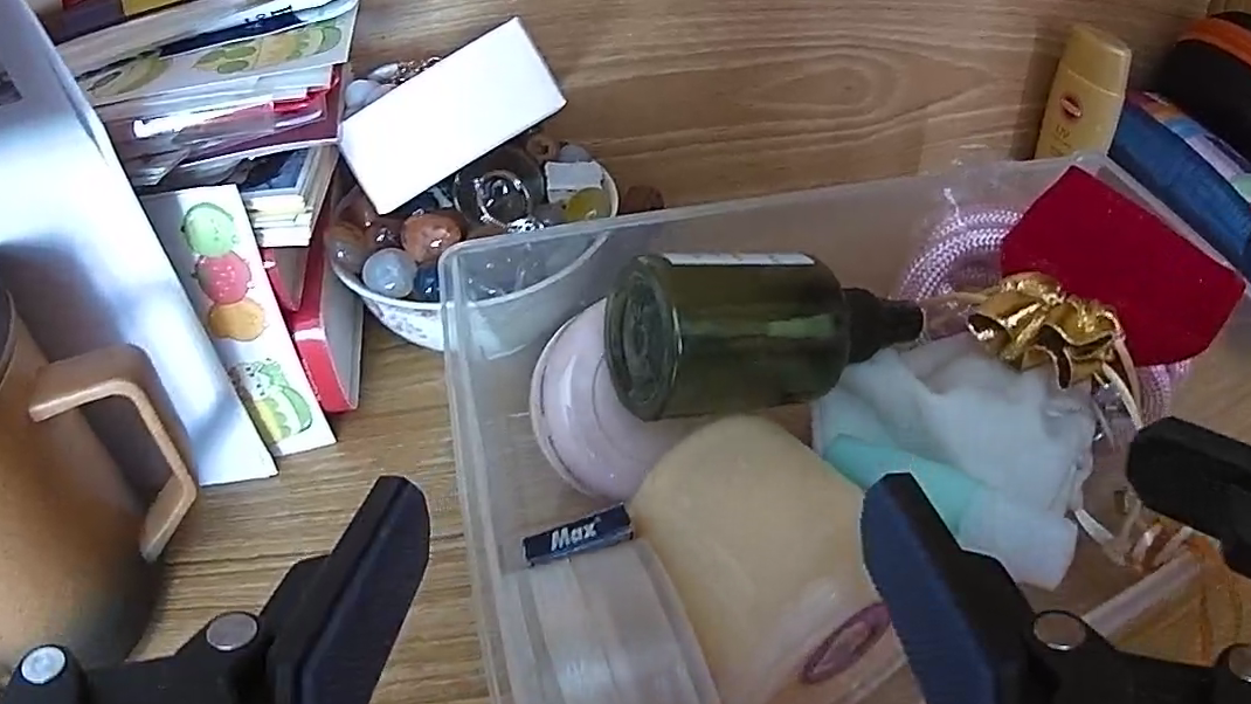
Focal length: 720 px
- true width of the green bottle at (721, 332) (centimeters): 3.9
